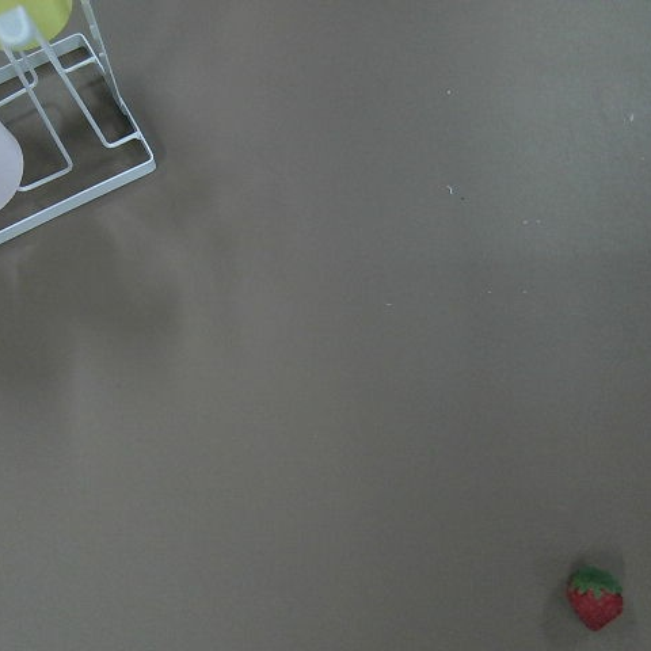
The strawberry @ x=593, y=589 — how wide is it in reality in mm? Answer in JSON. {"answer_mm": 32}
